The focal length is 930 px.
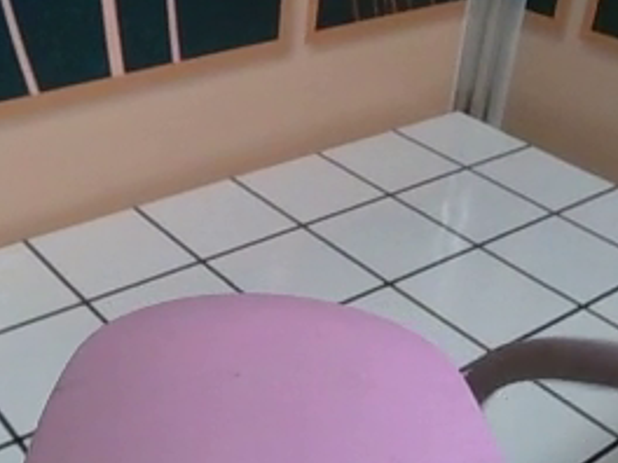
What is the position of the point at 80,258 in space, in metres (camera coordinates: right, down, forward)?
(-0.173, 0.020, 0.688)

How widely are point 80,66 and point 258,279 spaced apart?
209 mm

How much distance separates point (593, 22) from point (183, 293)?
504 millimetres

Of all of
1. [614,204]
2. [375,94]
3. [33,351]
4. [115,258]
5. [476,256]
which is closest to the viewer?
[33,351]

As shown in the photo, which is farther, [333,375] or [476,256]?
[476,256]

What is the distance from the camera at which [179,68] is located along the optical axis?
29.60 inches

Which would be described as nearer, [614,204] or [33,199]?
[33,199]

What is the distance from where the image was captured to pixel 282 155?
87.6 cm

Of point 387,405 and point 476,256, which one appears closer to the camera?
point 387,405

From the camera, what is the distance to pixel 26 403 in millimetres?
547

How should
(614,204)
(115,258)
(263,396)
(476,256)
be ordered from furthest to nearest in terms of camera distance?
1. (614,204)
2. (476,256)
3. (115,258)
4. (263,396)

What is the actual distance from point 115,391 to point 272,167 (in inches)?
30.55

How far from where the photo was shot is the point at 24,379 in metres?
0.566

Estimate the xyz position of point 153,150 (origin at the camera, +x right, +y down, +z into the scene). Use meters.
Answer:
(-0.130, -0.067, 0.767)

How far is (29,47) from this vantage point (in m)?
0.653

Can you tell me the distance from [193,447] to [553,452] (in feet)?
1.709

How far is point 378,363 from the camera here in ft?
0.282

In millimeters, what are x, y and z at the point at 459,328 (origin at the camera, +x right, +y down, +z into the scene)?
(104, 68, 658)

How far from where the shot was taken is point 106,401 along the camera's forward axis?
3.03 inches

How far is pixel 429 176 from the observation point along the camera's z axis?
860mm

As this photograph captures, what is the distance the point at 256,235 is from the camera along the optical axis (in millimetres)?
742

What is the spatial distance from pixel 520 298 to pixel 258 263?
0.643 ft

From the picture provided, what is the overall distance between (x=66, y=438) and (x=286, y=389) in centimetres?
1.9
